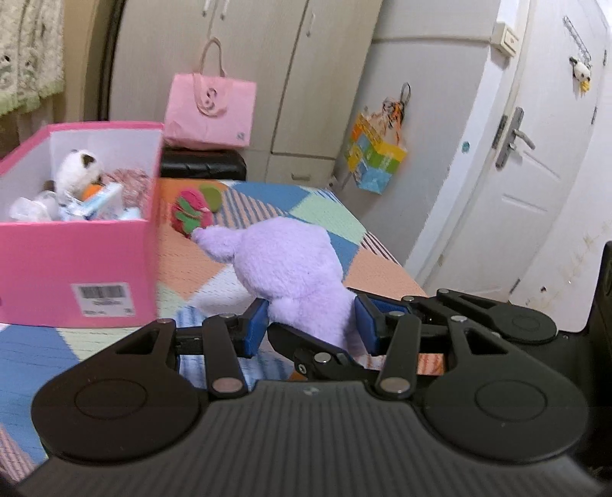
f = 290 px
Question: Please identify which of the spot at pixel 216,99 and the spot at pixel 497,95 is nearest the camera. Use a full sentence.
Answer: In this photo, of the spot at pixel 216,99 and the spot at pixel 497,95, the one closer to the camera is the spot at pixel 497,95.

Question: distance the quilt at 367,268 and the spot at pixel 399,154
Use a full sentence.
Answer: The 3D distance between the quilt at 367,268 and the spot at pixel 399,154 comes to 672 millimetres.

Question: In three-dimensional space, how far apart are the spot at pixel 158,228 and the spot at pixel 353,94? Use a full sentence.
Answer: The segment joining the spot at pixel 158,228 and the spot at pixel 353,94 has a length of 1167 millimetres.

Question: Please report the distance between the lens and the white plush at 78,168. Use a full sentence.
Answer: Seen from the camera, the white plush at 78,168 lies at a depth of 289 millimetres.

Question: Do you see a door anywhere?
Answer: yes

